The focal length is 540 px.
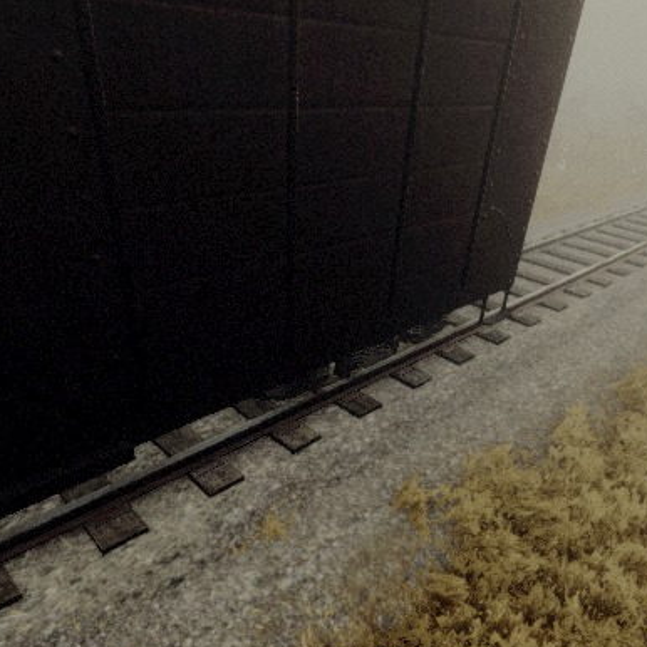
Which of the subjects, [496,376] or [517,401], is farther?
[496,376]

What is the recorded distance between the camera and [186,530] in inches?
183

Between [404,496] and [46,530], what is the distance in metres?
3.16

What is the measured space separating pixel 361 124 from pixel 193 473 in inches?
138

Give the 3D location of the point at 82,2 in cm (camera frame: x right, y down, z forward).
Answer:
(-113, -149, 286)

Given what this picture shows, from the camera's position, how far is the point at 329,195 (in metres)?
4.43

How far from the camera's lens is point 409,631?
4032 mm

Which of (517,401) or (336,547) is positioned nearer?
(336,547)

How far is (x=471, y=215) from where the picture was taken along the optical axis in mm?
6003

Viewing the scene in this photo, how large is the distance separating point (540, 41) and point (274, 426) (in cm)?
482

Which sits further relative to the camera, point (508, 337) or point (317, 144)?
point (508, 337)

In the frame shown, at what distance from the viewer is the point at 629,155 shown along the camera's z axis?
26.2 meters

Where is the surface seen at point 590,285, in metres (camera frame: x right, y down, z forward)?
(5.49, -0.71, 10.94)

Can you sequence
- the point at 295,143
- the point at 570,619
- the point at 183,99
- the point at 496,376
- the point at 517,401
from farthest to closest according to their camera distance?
the point at 496,376
the point at 517,401
the point at 570,619
the point at 295,143
the point at 183,99

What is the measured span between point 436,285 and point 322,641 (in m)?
3.78

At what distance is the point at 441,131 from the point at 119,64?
2.99 meters

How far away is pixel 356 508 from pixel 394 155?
3.29 m

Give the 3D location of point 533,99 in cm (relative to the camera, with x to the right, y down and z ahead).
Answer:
(227, -234, 604)

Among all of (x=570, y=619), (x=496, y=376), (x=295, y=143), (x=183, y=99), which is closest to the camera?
(x=183, y=99)

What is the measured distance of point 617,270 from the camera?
1172 centimetres

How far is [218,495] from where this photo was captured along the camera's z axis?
5.05 metres

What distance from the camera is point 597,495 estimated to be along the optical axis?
210 inches

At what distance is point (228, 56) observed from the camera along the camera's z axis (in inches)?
138
